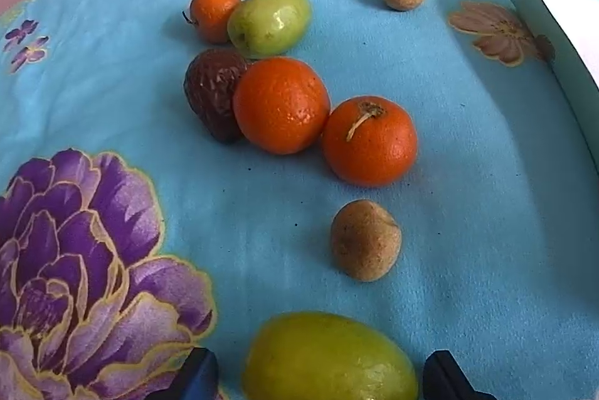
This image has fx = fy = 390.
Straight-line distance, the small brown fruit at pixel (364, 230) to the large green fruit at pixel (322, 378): 5.0 centimeters.
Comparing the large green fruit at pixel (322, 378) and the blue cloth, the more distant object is the blue cloth.
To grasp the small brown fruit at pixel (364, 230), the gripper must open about 2.4 centimeters.
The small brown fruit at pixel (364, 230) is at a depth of 12.0 centimeters.
